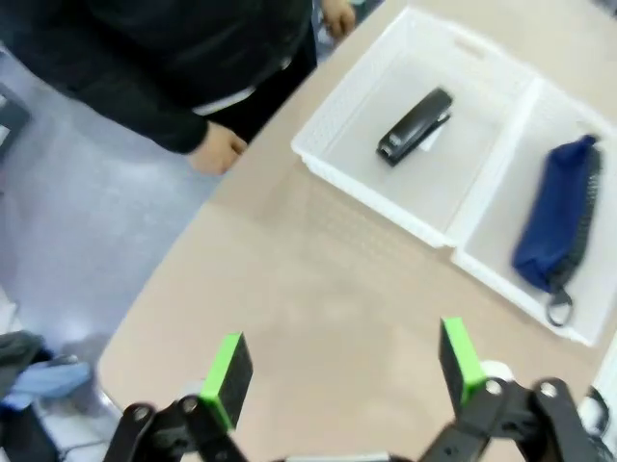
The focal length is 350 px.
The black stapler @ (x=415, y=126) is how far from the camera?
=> About 16.0 inches.
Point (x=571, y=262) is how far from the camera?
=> About 11.9 inches.
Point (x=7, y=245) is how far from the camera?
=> About 62.9 inches.
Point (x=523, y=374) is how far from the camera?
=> About 14.3 inches.
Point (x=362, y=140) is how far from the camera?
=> About 17.9 inches.
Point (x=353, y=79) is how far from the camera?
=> About 16.1 inches.
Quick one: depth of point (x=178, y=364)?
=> About 16.5 inches.
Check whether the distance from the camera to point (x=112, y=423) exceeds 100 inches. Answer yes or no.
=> No.
